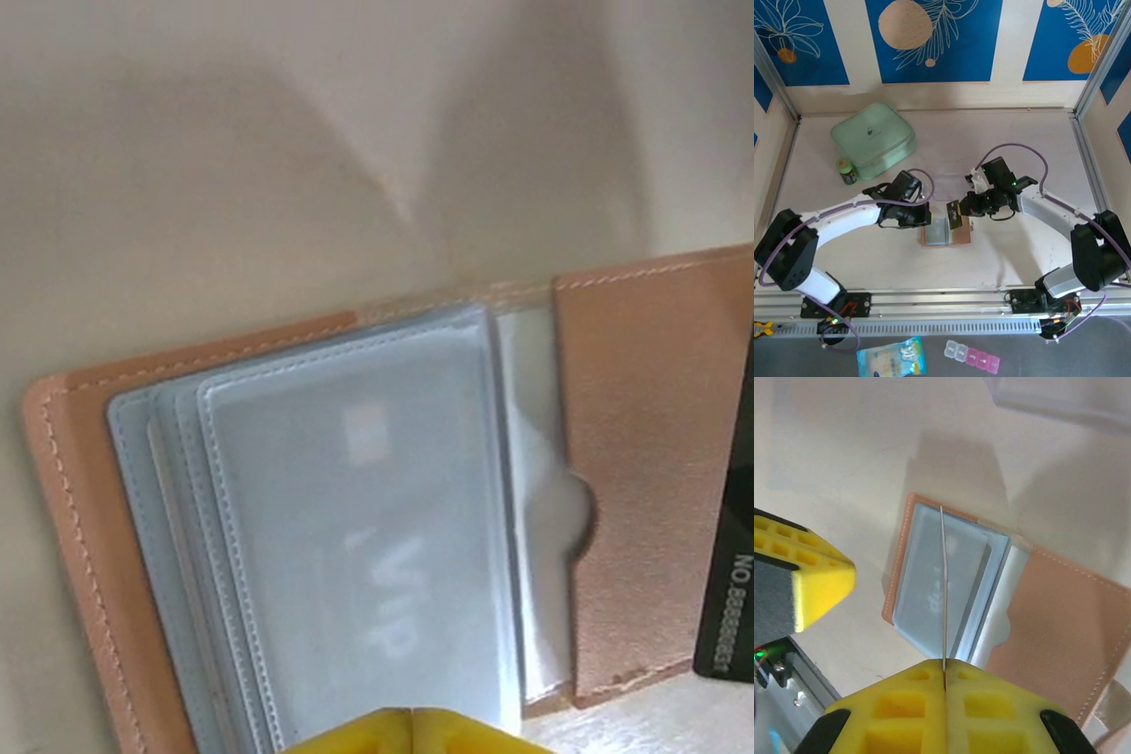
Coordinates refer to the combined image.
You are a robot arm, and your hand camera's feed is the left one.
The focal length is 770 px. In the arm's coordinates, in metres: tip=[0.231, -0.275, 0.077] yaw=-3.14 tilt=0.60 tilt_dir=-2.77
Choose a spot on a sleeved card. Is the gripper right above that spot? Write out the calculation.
Sleeved card: pixel (359, 564)
Where the gripper would land: (267, 614)
Error right in the image ≈ 0.018 m
Error up in the image ≈ 0.006 m
Image right, in the arm's axes = (cos(yaw), sin(yaw)) = (cos(-3.14), sin(-3.14)) = (-1.000, -0.002)
Image up, in the arm's axes = (-sin(yaw), cos(yaw)) = (0.002, -1.000)
Move = error right × image right + error up × image up = 0.018 × (-1.000, -0.002) + 0.006 × (0.002, -1.000) = (-0.018, -0.006) m
Goal = tip + move = (0.231, -0.275) + (-0.018, -0.006) = (0.213, -0.281) m
Distance to move = √((-0.018)² + (-0.006)²) = 0.019 m
Lined up (within 0.02 m)? 0.019 < 0.02, so yes
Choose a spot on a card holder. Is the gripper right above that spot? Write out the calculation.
Card holder: pixel (649, 486)
Where the gripper would land: (267, 614)
Error right in the image ≈ 0.090 m
Error up in the image ≈ 0.009 m
Image right, in the arm's axes = (cos(yaw), sin(yaw)) = (cos(-3.14), sin(-3.14)) = (-1.000, -0.002)
Image up, in the arm's axes = (-sin(yaw), cos(yaw)) = (0.002, -1.000)
Move = error right × image right + error up × image up = 0.090 × (-1.000, -0.002) + 0.009 × (0.002, -1.000) = (-0.090, -0.009) m
Goal = tip + move = (0.231, -0.275) + (-0.090, -0.009) = (0.141, -0.284) m
Distance to move = √((-0.090)² + (-0.009)²) = 0.090 m
Lined up (within 0.02 m)? 0.090 ≥ 0.02, so no
